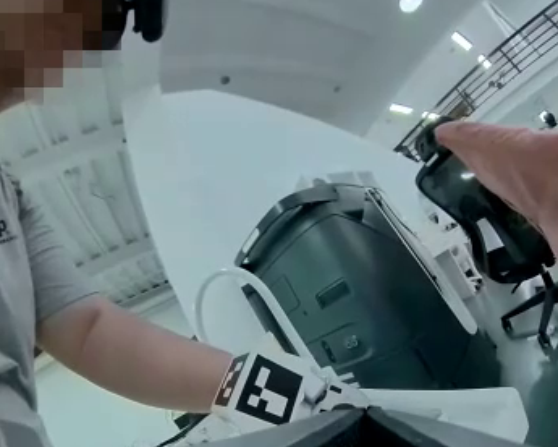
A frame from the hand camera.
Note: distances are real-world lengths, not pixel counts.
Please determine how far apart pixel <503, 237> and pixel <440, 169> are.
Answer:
about 427 mm
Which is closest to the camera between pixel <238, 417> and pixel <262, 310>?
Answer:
pixel <238, 417>
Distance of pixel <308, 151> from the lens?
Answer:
about 2785 mm
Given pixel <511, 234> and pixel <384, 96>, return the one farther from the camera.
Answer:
pixel <384, 96>
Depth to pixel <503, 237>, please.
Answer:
about 751 mm
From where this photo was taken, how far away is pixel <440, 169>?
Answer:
about 975 mm
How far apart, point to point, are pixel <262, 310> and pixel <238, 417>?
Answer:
about 823 mm
